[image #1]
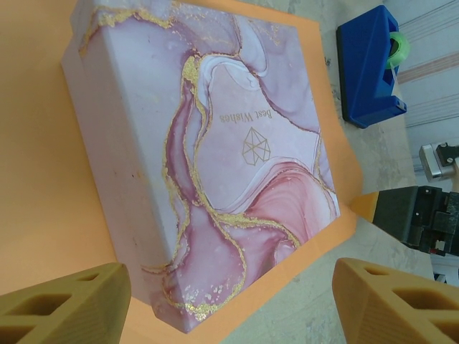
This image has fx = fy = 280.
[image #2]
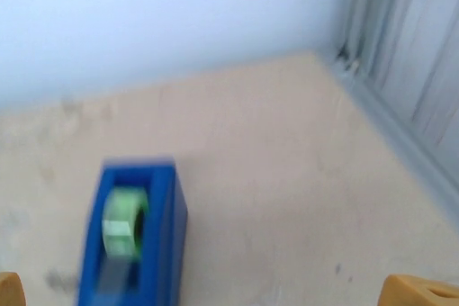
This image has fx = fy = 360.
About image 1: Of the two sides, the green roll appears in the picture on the right.
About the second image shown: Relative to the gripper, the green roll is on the left.
